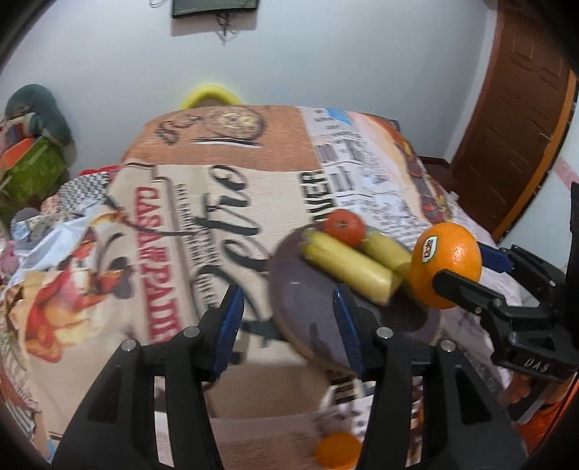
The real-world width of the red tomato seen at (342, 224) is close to 4.6 cm.
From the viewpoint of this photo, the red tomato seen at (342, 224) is 23.8 cm away.
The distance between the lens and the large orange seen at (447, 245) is 12.6 cm.
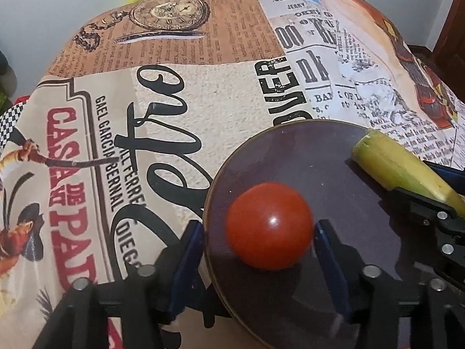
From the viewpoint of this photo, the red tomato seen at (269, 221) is 10.4 cm away.
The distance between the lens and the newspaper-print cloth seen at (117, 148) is 19.6 cm.
